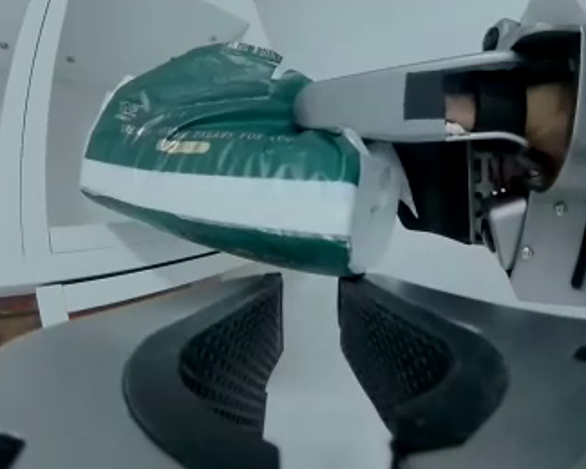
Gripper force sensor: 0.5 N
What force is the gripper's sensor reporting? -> The gripper's force sensor reads 0.5 N.
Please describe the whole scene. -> A shiny green and white bag is in the middle of the view, with a grey mechanical arm or finger pressing against it from the right. Two black ribbed gripper pads reach in from the bottom. The surroundings are mostly white and pale grey.
point (547, 252) vs point (62, 214), which is further away -> Point (62, 214)
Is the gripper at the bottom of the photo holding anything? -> No, nothing is held between the two black ribbed pads of the gripper.
Which object, point (449, 283) or point (183, 147), has more distance to the camera? -> Point (449, 283)
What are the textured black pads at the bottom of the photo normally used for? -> Gripping objects
Are the camera and the pack seen at (219, 163) separated by more than 7 in? (yes/no) -> No
Can you tell how far point (288, 78) is from the camera? -> Roughly 4.9 in
